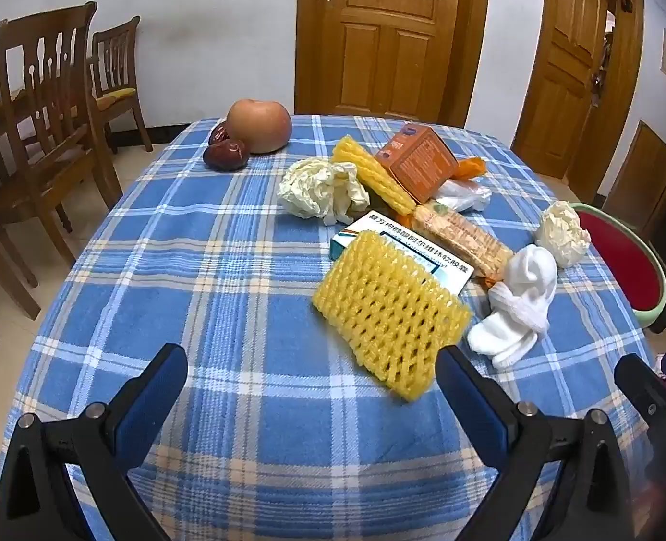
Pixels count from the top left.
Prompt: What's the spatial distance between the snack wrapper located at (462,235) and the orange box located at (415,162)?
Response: 6.6 centimetres

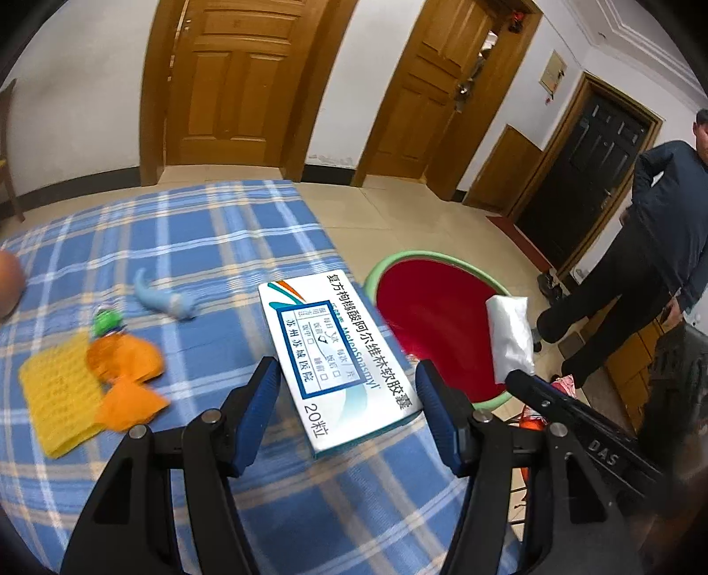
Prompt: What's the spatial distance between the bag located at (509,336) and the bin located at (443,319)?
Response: 29.3 centimetres

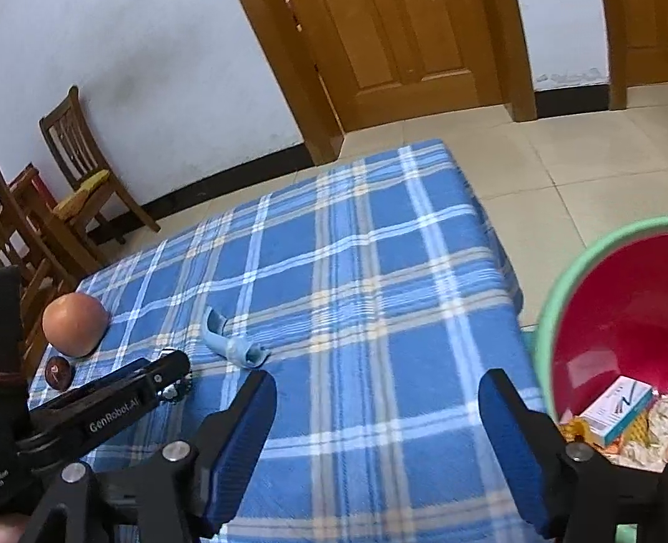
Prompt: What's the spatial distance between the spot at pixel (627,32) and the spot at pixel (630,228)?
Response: 177.8 centimetres

